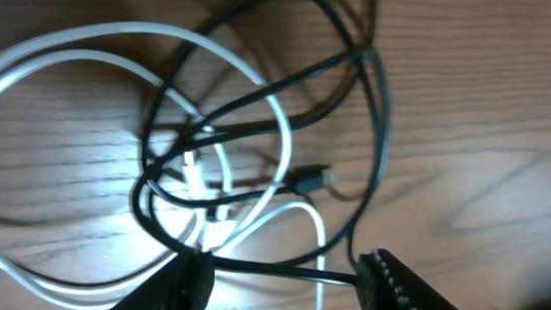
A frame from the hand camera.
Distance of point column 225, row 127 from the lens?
Approx. 0.145 m
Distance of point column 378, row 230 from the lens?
Approx. 0.207 m
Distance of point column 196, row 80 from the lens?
Approx. 0.133 m
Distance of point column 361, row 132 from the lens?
Approx. 0.172 m
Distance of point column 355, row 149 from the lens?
Approx. 0.174 m
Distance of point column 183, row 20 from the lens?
Approx. 0.123 m
